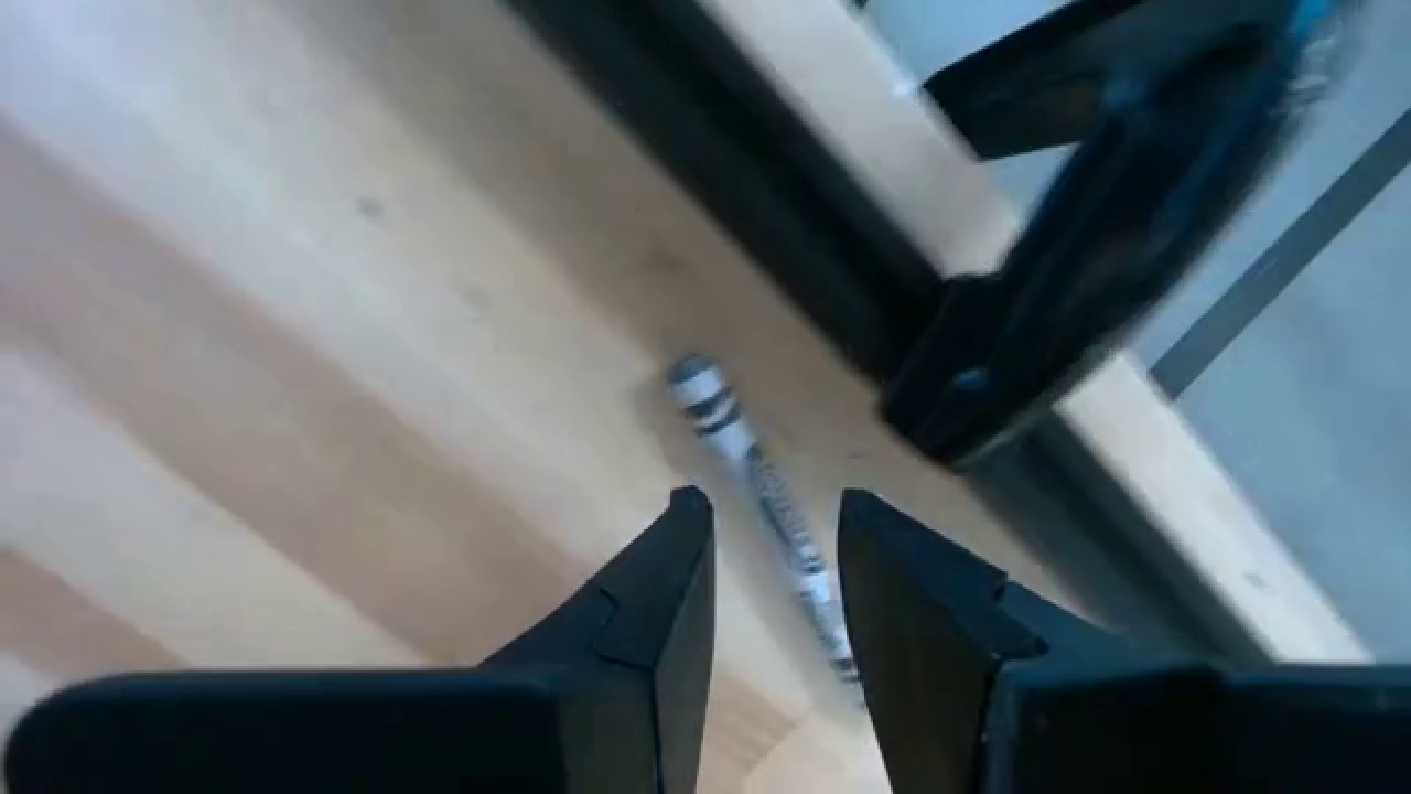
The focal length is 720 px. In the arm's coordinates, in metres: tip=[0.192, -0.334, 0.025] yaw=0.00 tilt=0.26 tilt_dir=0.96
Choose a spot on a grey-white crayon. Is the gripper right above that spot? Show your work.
Grey-white crayon: at (702, 393)
Going straight down, the gripper lands at: (750, 471)
Offset right in the picture ≈ -0.009 m
Offset up in the picture ≈ 0.015 m
Picture right, in the arm's axes = (cos(yaw), sin(yaw)) = (cos(0.00), sin(0.00)) = (1.000, 0.000)
Picture up, in the arm's axes = (-sin(yaw), cos(yaw)) = (0.000, 1.000)
Move = offset right × picture right + offset up × picture up = -0.009 × (1.000, 0.000) + 0.015 × (0.000, 1.000) = (-0.009, 0.015) m
New position = tip + move = (0.192, -0.334) + (-0.009, 0.015) = (0.183, -0.319) m
Length of the move = √((-0.009)² + 0.015²) = 0.017 m
Lined up (within 0.02 m)? 0.017 < 0.02, so yes
